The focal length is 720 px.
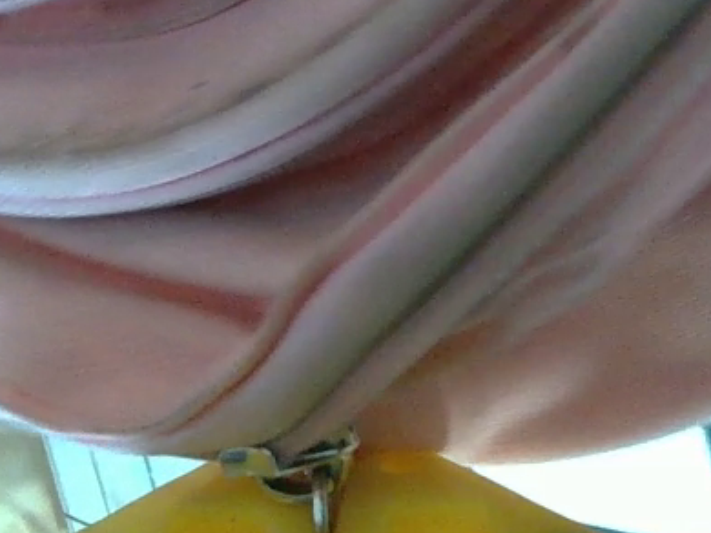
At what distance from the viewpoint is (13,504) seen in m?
0.728

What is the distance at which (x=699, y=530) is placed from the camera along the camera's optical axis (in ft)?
0.807

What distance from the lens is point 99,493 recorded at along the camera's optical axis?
24.09 inches

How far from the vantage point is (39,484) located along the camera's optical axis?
0.745 metres

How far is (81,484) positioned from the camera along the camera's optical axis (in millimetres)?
635

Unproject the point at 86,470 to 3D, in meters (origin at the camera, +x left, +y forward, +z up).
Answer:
(0.231, 0.619, -0.174)

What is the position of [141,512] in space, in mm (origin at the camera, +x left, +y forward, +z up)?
(21, 71, -24)

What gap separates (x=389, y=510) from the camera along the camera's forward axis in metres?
0.074

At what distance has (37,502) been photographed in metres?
0.745

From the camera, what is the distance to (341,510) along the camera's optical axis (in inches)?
2.86

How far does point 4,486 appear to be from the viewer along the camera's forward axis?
722 mm

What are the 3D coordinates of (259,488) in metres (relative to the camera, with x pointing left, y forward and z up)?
(0.010, 0.077, -0.023)
